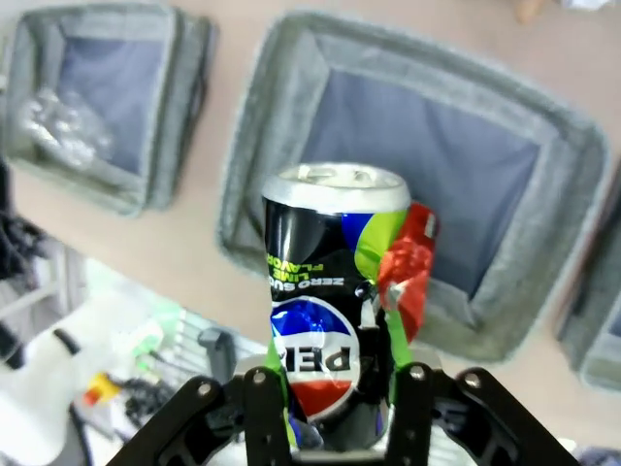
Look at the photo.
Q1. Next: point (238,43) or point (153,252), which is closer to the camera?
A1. point (238,43)

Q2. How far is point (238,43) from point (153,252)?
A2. 26.5 cm

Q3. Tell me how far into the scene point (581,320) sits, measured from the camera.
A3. 26.5 cm

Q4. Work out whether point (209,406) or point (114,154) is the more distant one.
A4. point (114,154)

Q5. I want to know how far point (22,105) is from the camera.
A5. 34.7 cm

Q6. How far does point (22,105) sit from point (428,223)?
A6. 52.2 cm

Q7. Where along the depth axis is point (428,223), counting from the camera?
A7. 27.4 cm

